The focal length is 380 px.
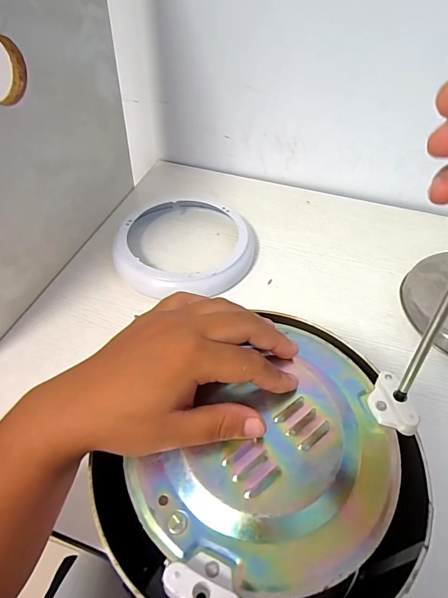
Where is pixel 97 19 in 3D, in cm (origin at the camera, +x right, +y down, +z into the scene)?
(-15.8, -34.9, 46.8)

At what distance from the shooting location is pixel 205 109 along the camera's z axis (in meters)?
0.655

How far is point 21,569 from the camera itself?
24.9 centimetres

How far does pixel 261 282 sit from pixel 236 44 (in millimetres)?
366

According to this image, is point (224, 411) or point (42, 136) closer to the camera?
point (224, 411)

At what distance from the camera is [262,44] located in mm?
561

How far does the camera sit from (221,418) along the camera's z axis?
0.683ft

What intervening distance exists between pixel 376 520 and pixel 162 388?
0.418 feet

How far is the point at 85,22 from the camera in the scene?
452mm

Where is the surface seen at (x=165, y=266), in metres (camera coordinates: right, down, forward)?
(-0.085, -0.048, 0.554)

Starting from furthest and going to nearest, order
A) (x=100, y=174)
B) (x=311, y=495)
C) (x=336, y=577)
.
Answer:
1. (x=100, y=174)
2. (x=311, y=495)
3. (x=336, y=577)

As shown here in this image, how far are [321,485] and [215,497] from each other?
0.183ft

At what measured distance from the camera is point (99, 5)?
1.520 ft

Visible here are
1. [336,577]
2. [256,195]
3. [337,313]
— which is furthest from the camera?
[256,195]

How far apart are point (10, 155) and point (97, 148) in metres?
0.165

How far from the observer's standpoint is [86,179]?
544 mm

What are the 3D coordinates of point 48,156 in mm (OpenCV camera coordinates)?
(-212, -172, 458)

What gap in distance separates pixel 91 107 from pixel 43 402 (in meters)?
0.443

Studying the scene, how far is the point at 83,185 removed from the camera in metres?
0.542

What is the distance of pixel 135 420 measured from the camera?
19.7 centimetres

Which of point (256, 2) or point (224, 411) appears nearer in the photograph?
point (224, 411)

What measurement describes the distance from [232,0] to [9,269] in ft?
1.570

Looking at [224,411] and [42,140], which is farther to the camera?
[42,140]
